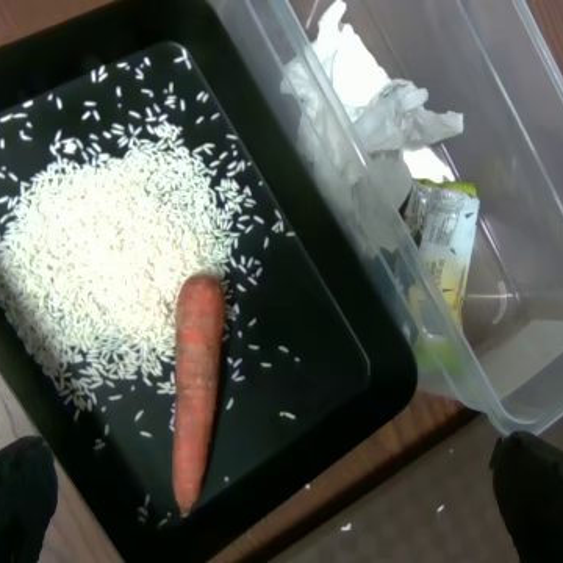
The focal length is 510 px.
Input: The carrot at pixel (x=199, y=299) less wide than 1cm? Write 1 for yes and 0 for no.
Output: 0
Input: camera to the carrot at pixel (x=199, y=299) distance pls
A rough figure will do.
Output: 27cm.
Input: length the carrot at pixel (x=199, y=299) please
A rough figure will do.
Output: 13cm.
